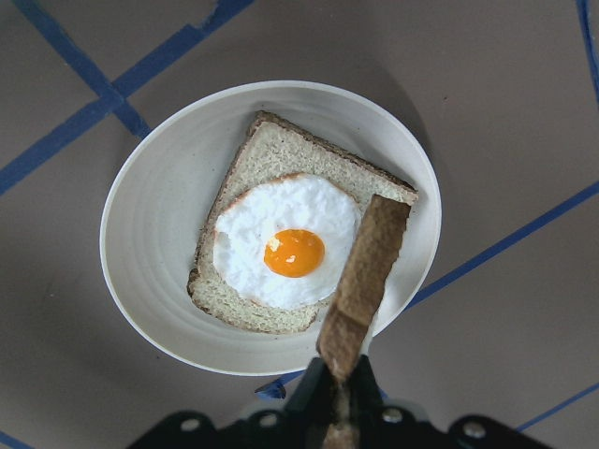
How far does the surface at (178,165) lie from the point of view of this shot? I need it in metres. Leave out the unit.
0.235
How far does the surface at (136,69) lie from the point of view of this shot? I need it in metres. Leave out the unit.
0.217
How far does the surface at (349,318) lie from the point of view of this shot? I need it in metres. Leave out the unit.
0.147
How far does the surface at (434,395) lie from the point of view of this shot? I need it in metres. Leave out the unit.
0.396
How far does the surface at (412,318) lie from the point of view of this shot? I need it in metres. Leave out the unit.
0.342
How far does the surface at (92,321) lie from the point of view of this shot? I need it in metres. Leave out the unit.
0.285
